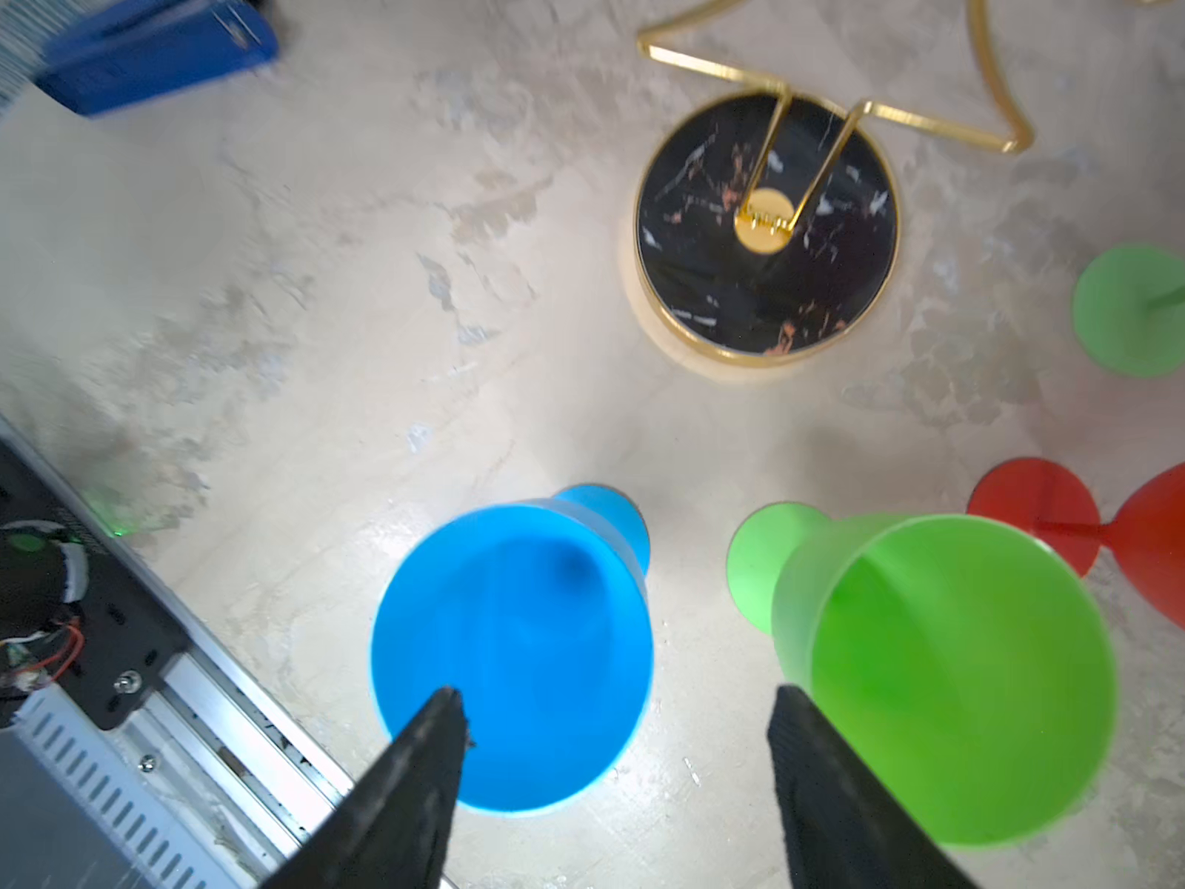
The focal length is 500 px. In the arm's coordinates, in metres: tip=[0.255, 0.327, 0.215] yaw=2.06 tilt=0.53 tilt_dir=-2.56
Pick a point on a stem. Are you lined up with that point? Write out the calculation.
Stem: pixel (1166, 304)
Spot straight below the gripper: (630, 548)
Error right in the image ≈ 0.311 m
Error up in the image ≈ 0.135 m
Image right, in the arm's axes = (cos(yaw), sin(yaw)) = (cos(2.06), sin(2.06)) = (-0.470, 0.883)
Image up, in the arm's axes = (-sin(yaw), cos(yaw)) = (-0.883, -0.470)
Move = error right · image right + error up · image up = 0.311 · (-0.470, 0.883) + 0.135 · (-0.883, -0.470) = (-0.265, 0.211) m
New position = tip + move = (0.255, 0.327) + (-0.265, 0.211) = (-0.010, 0.538) m
Length of the move = √((-0.265)² + 0.211²) = 0.339 m
Lined up (within 0.02 m)? 0.339 ≥ 0.02, so no
